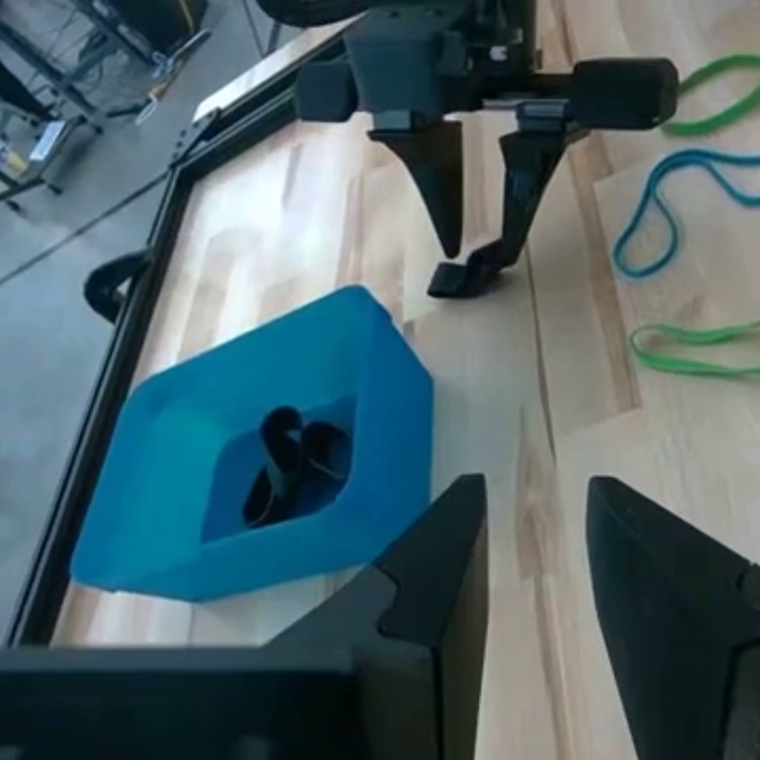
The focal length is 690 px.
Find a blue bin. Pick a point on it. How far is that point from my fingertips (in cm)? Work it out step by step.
Where the fingertips would meet: pixel (540, 505), depth ≈ 11.0 cm
Blue bin: pixel (328, 362), depth ≈ 38.5 cm
Forward = object depth - fingertip depth = 38.5 - 11.0 = 27.5 cm
Right of the fingertips ≈ -9.4 cm
Down from the fingertips ≈ -3.3 cm
Total distance = √(forward² + right² + down²) = √(27.5² + (-9.4)² + (-3.3)²) = 29.2 cm
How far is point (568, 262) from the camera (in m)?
0.369
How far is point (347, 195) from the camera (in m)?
0.529
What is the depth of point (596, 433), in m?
0.306
